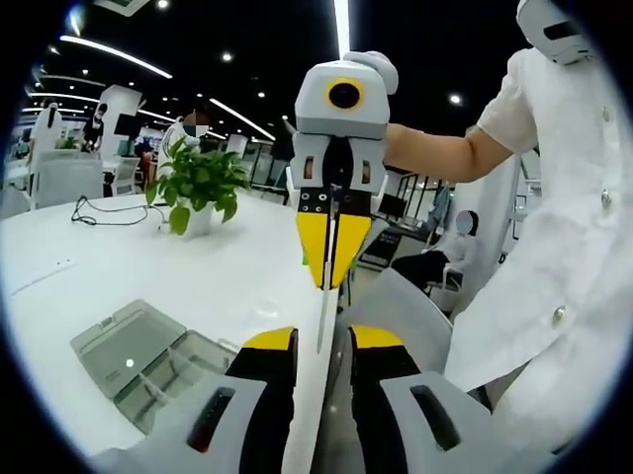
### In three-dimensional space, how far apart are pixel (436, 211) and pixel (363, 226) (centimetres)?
286

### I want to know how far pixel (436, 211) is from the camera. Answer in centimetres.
251

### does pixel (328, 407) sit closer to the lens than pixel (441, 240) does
Yes.

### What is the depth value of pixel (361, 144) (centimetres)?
16

